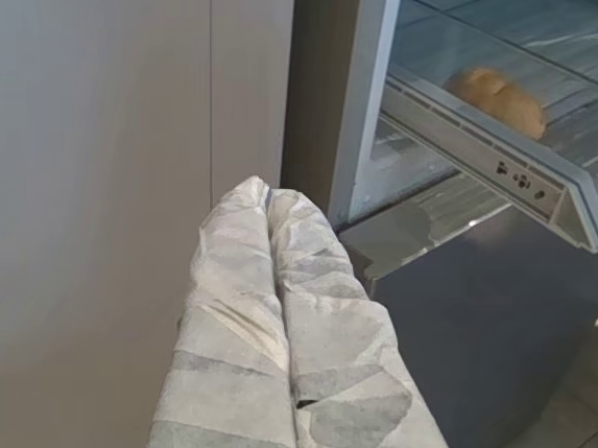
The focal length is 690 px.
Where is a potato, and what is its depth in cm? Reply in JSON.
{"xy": [478, 84], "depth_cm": 56.9}
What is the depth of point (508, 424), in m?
1.204
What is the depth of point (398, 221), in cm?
62.9
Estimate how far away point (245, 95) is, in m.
0.494
